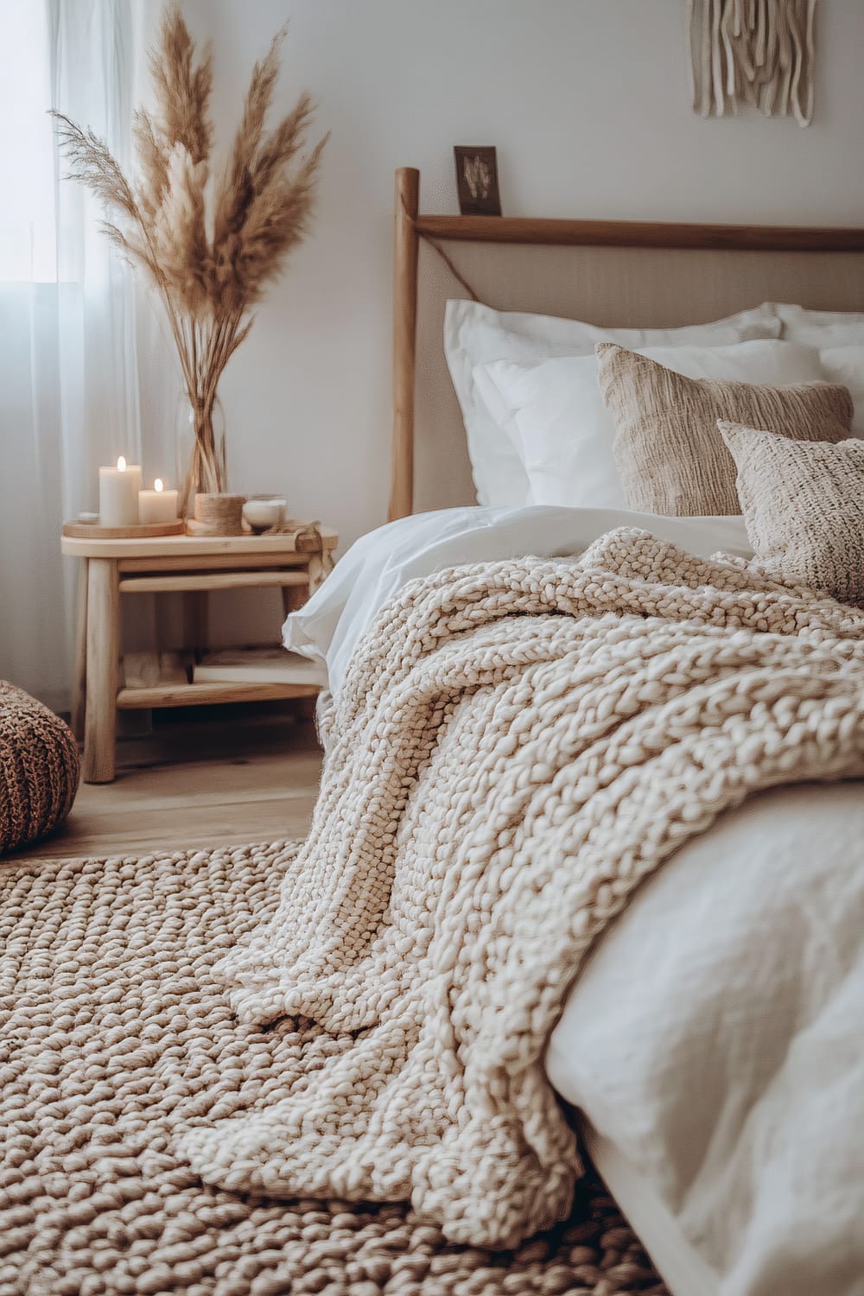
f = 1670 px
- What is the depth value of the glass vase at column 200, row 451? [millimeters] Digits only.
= 3565
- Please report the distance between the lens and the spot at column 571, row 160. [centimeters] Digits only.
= 382.6
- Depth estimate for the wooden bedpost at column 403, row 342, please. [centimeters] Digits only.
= 363.3
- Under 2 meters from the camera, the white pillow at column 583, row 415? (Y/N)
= N
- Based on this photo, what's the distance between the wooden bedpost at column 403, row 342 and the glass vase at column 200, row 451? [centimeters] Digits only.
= 50.1
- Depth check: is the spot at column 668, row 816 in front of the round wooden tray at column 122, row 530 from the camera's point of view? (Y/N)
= Y
